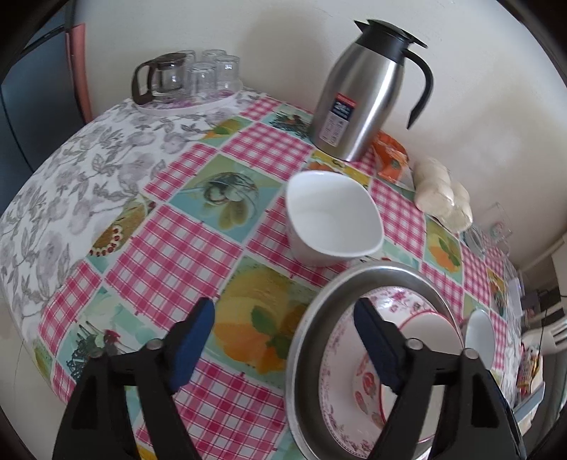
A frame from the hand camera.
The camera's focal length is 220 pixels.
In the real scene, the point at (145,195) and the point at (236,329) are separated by 0.211 m, point to point.
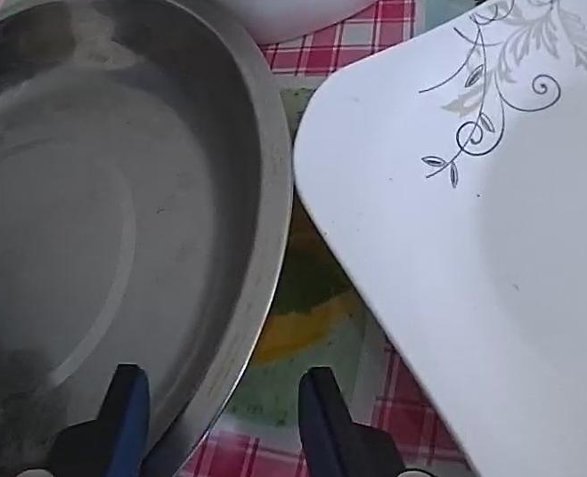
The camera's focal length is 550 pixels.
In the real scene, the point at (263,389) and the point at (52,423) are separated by 0.068 m, point to point.
